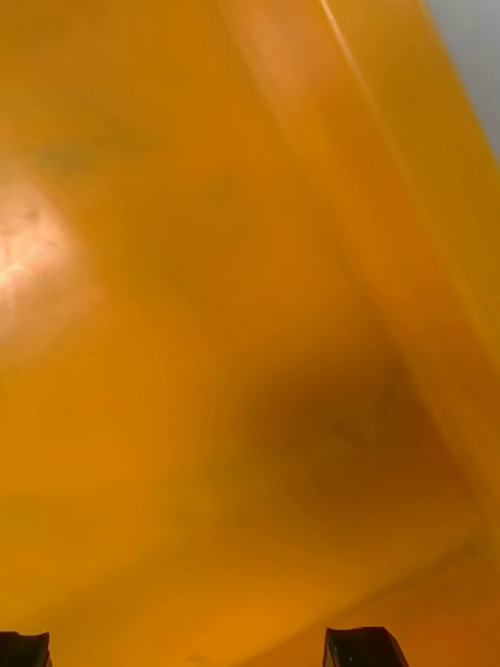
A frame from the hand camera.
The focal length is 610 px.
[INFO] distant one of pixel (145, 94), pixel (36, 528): pixel (36, 528)
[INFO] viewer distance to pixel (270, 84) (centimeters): 16
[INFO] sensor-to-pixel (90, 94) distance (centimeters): 16
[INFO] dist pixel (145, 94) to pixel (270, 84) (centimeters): 3
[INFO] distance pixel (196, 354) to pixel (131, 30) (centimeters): 9
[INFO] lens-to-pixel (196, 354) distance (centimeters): 18
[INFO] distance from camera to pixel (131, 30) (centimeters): 16
